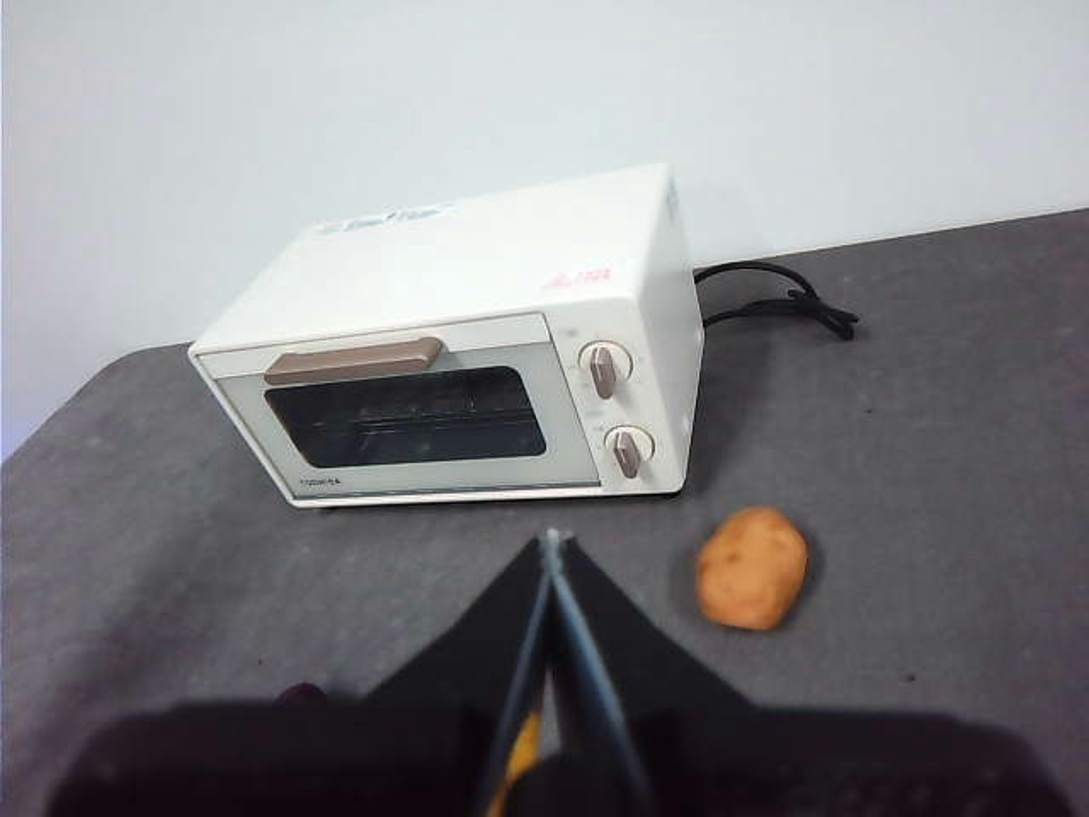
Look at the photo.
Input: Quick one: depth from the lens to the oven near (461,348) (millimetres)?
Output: 534 mm.
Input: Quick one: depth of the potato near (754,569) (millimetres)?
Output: 478 mm.
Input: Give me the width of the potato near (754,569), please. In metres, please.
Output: 0.070 m.
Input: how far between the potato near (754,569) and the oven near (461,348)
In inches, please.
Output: 9.6 in.
